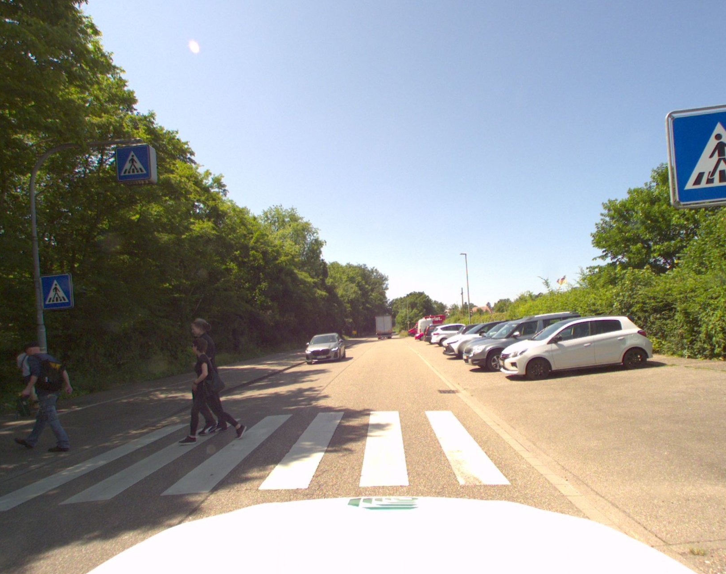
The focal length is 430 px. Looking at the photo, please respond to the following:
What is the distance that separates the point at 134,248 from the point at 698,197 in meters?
19.7

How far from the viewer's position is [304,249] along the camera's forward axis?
64.2 m

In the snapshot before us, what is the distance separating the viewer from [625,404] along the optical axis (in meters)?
6.97

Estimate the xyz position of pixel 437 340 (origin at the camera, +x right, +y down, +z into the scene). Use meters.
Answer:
(5.56, 3.97, 31.89)

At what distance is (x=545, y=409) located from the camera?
732 cm

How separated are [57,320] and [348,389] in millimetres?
10520

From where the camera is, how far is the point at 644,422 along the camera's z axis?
5754 millimetres

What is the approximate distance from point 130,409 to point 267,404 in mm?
3376

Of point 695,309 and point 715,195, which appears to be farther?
point 695,309

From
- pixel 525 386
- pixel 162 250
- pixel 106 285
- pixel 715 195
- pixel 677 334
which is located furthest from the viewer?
pixel 162 250

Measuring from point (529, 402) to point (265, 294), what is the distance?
38195 mm

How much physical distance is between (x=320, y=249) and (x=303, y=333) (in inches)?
762

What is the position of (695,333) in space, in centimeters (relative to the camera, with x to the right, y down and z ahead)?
(895, 124, 1127)

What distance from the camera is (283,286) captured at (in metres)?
38.3

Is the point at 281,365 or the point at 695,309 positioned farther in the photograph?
the point at 281,365

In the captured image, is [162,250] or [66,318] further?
[162,250]

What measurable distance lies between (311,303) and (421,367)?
3497 centimetres

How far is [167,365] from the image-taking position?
64.2 ft

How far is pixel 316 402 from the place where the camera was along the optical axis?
946cm

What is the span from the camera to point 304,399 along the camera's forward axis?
9.89 metres

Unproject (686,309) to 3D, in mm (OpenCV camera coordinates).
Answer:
(8825, 624, 11505)

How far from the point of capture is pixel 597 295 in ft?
59.1

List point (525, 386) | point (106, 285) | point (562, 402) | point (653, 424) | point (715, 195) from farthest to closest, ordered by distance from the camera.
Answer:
point (106, 285), point (525, 386), point (562, 402), point (653, 424), point (715, 195)
